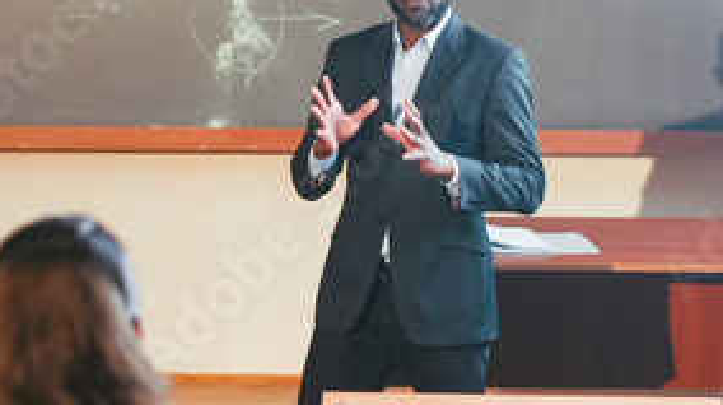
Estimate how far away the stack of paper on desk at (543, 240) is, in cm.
346.7
